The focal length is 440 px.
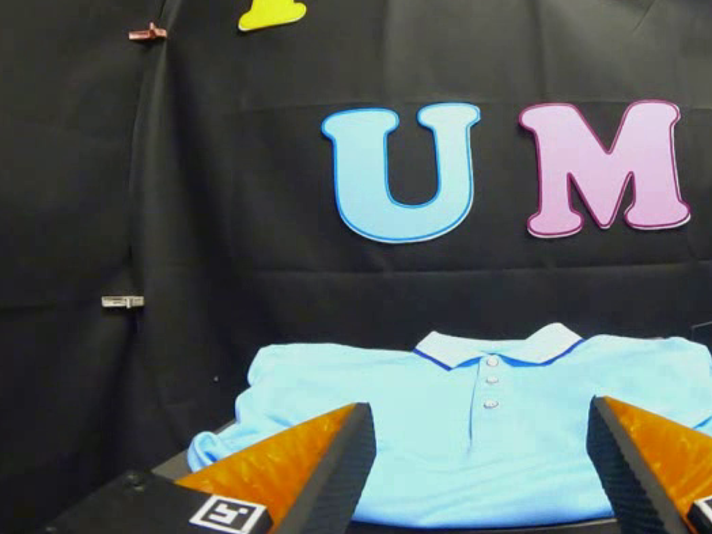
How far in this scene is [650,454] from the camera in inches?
3.58

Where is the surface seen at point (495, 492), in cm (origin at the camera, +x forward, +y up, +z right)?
(20.7, -14.5, 6.5)

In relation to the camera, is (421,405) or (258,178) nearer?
(421,405)

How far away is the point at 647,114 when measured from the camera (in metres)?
0.73

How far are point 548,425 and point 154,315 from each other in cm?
97.2

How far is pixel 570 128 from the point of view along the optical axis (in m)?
0.78

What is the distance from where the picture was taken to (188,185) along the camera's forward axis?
0.99m

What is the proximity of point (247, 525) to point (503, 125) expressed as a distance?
2.928 ft

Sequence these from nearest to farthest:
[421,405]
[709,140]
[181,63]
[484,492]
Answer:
[484,492], [421,405], [709,140], [181,63]

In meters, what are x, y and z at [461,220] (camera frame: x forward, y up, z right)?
(0.853, 0.104, 0.205)

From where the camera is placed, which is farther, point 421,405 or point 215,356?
point 215,356

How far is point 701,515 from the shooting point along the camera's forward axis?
5.4cm

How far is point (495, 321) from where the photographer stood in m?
0.85

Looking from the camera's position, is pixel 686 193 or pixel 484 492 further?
pixel 686 193

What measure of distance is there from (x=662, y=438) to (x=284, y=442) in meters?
0.11

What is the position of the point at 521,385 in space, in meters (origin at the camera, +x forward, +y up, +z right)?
(0.323, -0.110, 0.124)

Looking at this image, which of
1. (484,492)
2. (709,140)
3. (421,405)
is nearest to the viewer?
(484,492)

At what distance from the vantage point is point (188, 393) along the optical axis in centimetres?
102.9

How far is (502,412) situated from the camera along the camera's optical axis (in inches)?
11.27

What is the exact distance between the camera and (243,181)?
0.95 meters

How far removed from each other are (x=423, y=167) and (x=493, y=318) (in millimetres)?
375

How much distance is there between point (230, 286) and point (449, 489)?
0.85 metres

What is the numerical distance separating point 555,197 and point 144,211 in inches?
36.53
